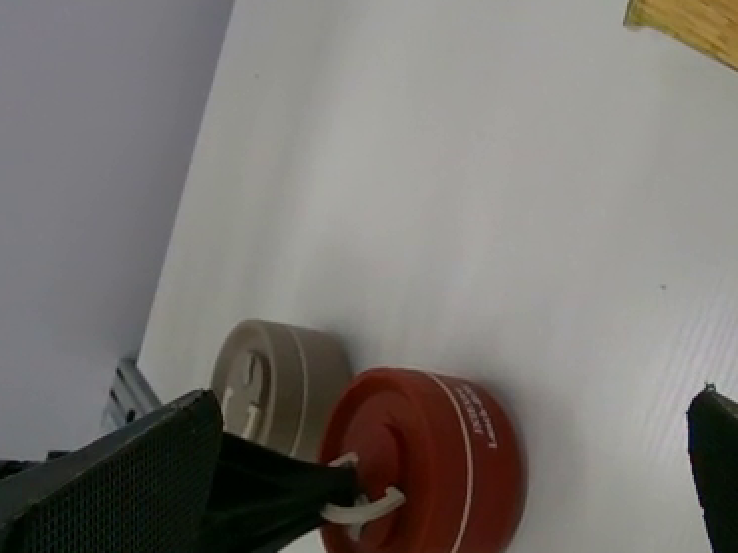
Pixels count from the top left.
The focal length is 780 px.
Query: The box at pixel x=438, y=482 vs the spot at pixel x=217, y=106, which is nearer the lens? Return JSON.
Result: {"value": "box at pixel x=438, y=482"}
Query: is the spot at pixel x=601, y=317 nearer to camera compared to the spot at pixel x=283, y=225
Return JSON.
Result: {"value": true}
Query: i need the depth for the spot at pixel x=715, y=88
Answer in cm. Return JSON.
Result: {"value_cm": 34.0}
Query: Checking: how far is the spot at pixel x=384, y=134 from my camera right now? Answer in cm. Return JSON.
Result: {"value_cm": 58.3}
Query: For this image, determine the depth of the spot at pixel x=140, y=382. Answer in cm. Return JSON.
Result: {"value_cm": 95.8}
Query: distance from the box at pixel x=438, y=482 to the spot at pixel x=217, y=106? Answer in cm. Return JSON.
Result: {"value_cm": 63.9}
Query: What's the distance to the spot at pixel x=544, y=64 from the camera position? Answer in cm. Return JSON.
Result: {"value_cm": 44.5}
